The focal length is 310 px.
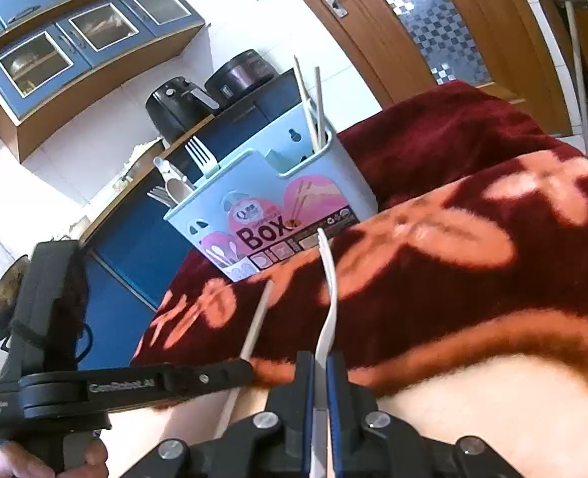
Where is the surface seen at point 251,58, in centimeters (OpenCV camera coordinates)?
(-21.4, -86.5, 127.6)

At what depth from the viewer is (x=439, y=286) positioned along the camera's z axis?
15.8cm

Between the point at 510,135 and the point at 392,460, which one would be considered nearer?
the point at 392,460

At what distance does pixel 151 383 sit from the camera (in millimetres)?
121

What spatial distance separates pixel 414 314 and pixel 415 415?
2.31 inches

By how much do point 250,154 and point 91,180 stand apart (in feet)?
4.054

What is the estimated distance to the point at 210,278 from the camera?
439 mm

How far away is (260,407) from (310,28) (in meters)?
1.524

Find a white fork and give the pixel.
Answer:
[330, 320]

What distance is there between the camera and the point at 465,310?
13.5 centimetres

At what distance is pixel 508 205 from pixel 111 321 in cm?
82.2

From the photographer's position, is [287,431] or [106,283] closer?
[287,431]

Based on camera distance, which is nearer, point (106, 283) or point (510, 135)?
point (510, 135)

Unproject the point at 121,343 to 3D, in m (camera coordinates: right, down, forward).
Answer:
(-0.451, 0.251, 0.675)

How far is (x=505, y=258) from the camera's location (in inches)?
5.48

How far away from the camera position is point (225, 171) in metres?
0.257

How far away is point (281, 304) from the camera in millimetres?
247

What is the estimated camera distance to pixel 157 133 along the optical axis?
54.48 inches
